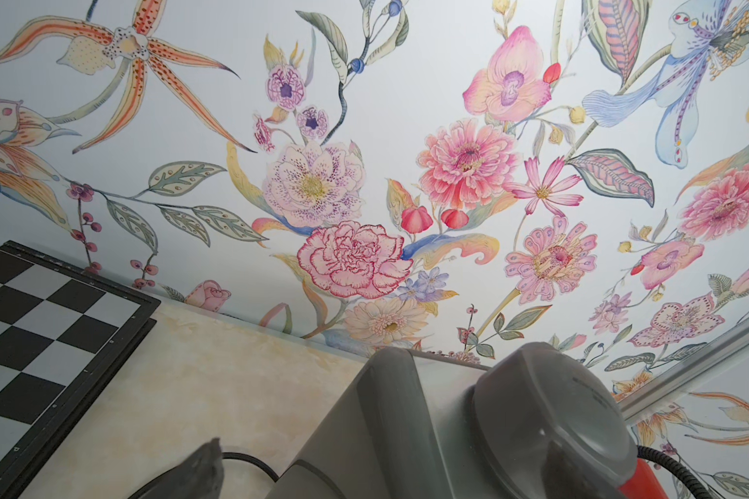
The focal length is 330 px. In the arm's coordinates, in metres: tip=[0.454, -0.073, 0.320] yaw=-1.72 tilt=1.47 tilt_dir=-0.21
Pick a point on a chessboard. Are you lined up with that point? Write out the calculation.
Chessboard: pixel (33, 330)
Where the gripper would land if lowered straight down: below the picture
Gap right in the picture: about -0.228 m
Gap up in the picture: about 0.177 m
Picture right, in the arm's axes = (cos(yaw), sin(yaw)) = (cos(-1.72), sin(-1.72)) = (-0.149, -0.989)
Picture up, in the arm's axes = (-sin(yaw), cos(yaw)) = (0.989, -0.149)
Move = gap right * picture right + gap up * picture up = -0.228 * (-0.149, -0.989) + 0.177 * (0.989, -0.149) = (0.209, 0.199) m
New position = tip + move = (0.454, -0.073) + (0.209, 0.199) = (0.663, 0.126) m
Distance to move = sqrt(0.209^2 + 0.199^2) = 0.289 m
Lined up (within 0.02 m)? 0.289 >= 0.02, so no
